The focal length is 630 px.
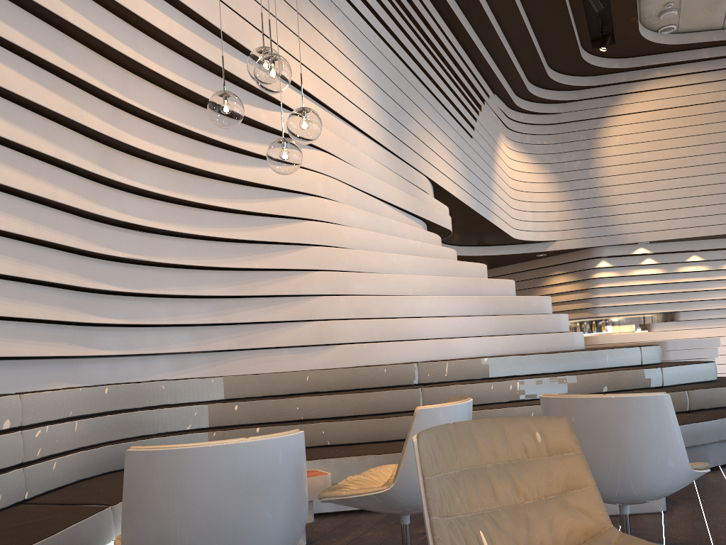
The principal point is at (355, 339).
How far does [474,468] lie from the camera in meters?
1.85

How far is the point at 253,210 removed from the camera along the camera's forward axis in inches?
164

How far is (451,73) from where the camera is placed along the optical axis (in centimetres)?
840

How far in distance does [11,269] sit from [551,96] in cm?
1074

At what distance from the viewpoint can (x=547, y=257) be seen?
12.4 m

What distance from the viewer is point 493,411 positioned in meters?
4.47

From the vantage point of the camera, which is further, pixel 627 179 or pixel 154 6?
pixel 627 179

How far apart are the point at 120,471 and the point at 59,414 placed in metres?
0.62

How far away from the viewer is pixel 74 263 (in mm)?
3279

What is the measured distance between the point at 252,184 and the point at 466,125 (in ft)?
17.1

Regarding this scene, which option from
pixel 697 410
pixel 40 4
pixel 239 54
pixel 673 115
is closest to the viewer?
pixel 40 4

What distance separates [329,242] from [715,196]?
9315mm

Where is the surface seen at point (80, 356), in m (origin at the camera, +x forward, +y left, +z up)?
(3.79, 1.67, -0.10)

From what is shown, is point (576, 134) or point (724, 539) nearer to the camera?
point (724, 539)

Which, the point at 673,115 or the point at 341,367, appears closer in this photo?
the point at 341,367

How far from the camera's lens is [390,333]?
4.80 metres

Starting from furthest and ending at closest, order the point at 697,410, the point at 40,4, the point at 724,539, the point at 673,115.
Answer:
the point at 673,115
the point at 697,410
the point at 724,539
the point at 40,4

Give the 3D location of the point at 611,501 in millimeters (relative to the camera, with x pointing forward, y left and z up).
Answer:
(2634, -1078, -679)

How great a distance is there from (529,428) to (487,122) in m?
8.75

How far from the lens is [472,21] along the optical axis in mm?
8481

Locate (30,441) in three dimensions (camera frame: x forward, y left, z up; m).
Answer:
(3.12, 1.62, -0.50)

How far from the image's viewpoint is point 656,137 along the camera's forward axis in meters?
11.2

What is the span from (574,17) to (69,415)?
9.51 m
